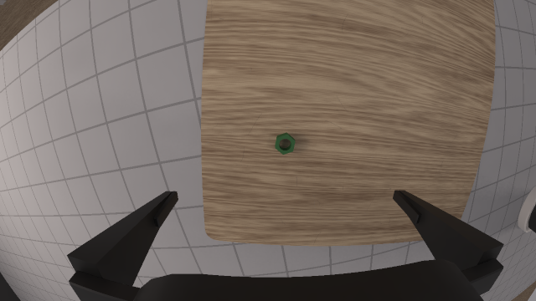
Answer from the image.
planar TCP move to the surface at x=236, y=36 (cm) = left 3.7 / up 9.0
the surface at x=219, y=86 up/down offset (gripper frame) (cm) = up 4.7
the surface at x=237, y=176 left-right relation to gripper = left
the surface at x=219, y=86 side-to-side offset from the gripper axis (cm) = left 5.3
